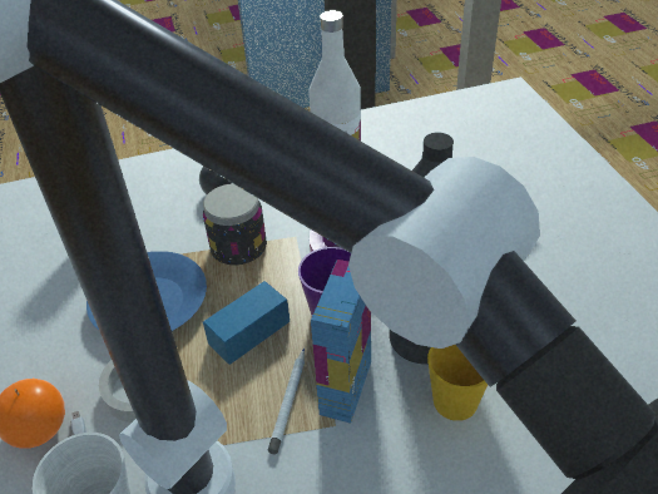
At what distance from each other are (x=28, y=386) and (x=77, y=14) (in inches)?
22.10

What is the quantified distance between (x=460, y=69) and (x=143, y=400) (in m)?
1.69

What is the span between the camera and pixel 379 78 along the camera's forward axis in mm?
2636

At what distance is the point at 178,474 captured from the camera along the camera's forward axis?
2.181ft

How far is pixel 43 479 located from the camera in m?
0.70

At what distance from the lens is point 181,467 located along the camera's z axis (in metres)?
0.66

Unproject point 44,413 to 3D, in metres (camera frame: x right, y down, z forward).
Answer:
(-0.323, 0.189, 0.783)

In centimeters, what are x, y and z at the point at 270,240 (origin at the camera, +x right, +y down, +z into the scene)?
(-9.0, -1.1, 106.0)

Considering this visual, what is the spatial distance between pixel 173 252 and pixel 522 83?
0.77m

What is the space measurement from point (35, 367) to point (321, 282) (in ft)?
1.29

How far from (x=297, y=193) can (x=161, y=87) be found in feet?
0.30

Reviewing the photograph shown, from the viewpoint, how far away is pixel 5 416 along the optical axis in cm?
77.1

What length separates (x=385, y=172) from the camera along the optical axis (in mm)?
360

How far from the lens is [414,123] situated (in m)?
1.27

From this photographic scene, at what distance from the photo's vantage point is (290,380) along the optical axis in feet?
2.82

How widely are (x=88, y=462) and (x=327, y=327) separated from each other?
29.7 centimetres

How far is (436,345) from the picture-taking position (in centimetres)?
36.8

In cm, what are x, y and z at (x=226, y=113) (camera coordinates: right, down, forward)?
(-5.3, -6.9, 35.5)
